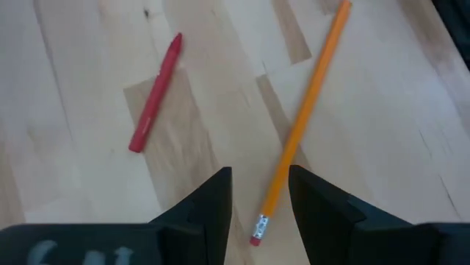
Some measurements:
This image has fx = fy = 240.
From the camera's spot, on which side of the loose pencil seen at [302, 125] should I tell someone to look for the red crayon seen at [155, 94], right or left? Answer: Left
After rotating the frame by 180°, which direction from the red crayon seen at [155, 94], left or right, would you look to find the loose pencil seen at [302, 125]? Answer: Left
